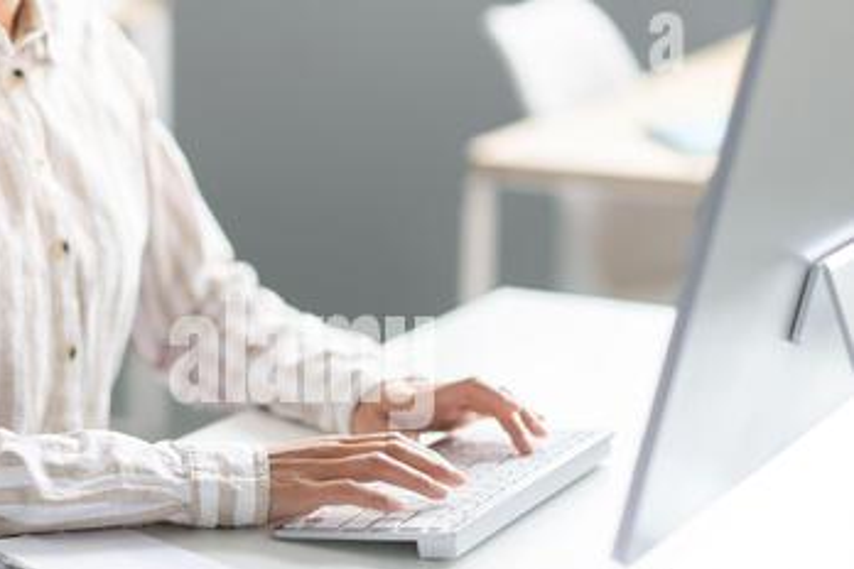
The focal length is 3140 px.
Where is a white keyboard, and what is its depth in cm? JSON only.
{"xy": [469, 501], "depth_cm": 212.4}
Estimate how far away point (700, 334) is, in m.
1.834
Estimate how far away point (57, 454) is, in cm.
209.8
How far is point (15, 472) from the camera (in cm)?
207.6
